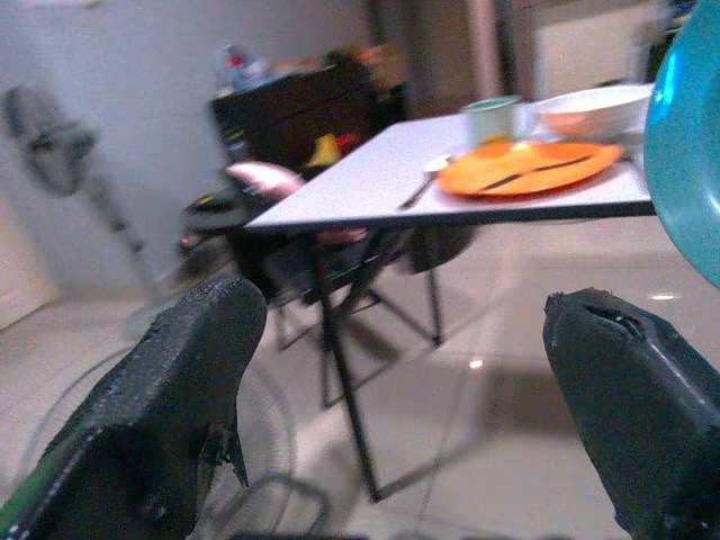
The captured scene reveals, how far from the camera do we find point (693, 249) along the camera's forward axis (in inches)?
9.55

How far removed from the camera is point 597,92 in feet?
2.491

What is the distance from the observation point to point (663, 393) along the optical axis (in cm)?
6.7

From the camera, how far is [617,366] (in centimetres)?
7.6

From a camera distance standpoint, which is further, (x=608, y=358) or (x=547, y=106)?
(x=547, y=106)

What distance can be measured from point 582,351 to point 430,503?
1030mm

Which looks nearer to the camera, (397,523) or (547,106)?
(547,106)

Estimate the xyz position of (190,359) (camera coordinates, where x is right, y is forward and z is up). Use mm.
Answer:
(-26, 68, -13)

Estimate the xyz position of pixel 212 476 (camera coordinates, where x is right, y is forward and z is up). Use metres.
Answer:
(-0.025, 0.075, -0.034)

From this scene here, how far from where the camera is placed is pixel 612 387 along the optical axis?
7.7 cm

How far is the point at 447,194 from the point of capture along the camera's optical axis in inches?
25.24

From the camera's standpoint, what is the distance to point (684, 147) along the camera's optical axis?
0.817 feet

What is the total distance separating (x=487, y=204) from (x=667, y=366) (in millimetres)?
526

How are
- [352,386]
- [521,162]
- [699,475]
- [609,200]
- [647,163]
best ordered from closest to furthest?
[699,475], [647,163], [609,200], [521,162], [352,386]

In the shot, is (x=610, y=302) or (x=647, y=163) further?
(x=647, y=163)

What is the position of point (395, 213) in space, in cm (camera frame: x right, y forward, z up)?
(4.3, 62.0, 7.7)

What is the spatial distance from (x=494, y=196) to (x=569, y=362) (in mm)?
533

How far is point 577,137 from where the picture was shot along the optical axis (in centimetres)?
67.5

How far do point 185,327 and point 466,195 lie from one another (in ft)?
1.912

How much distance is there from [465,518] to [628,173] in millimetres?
743

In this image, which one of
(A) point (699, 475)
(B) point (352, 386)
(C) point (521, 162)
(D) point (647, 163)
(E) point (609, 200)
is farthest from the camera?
(B) point (352, 386)

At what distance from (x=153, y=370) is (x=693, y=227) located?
27.7cm

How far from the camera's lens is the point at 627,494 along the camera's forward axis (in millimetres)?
73
